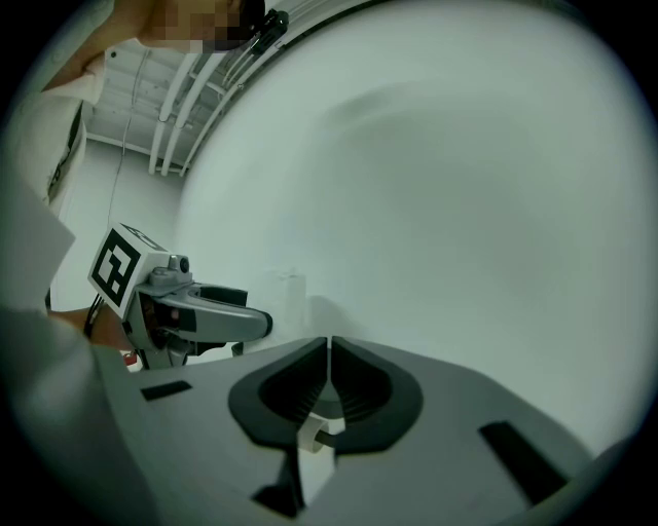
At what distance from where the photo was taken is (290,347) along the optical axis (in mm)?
86

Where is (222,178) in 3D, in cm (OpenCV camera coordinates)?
(-41.2, -31.8, 48.9)

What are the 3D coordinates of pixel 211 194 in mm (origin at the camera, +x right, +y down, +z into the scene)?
(-508, -283, 545)

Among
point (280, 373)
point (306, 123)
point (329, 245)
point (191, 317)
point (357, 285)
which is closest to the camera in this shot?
point (280, 373)

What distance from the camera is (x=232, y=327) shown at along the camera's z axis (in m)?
0.11

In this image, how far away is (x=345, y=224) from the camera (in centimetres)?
19.9

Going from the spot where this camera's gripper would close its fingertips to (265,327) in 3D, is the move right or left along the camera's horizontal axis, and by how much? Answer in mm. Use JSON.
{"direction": "left", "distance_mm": 48}

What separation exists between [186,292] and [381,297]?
21.2cm

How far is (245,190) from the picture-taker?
36.1 centimetres

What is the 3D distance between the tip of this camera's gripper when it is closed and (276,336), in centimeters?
5.0

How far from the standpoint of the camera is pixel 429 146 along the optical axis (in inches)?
5.82

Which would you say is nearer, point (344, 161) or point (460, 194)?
point (460, 194)

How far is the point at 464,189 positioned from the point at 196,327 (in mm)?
288

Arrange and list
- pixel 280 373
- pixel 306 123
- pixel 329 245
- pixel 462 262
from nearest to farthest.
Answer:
pixel 280 373 → pixel 462 262 → pixel 329 245 → pixel 306 123

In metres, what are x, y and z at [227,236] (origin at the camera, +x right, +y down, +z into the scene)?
(-0.282, -0.066, 0.385)

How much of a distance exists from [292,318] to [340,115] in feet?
1.11

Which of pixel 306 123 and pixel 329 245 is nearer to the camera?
pixel 329 245

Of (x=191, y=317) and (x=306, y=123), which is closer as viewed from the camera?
(x=191, y=317)

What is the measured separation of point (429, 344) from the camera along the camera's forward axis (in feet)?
0.44

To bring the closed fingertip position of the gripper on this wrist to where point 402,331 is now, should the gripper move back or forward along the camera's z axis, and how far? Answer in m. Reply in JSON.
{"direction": "forward", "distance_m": 0.044}

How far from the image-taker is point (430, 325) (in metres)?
0.14

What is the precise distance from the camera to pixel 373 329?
167 mm

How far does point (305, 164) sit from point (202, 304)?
0.859 feet

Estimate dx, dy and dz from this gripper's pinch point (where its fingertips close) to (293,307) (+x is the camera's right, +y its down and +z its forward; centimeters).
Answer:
(-2.8, -0.7, 4.0)

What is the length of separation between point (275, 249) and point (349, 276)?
0.492 ft

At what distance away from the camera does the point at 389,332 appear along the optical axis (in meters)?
0.16

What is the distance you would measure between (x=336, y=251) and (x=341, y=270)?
27 mm
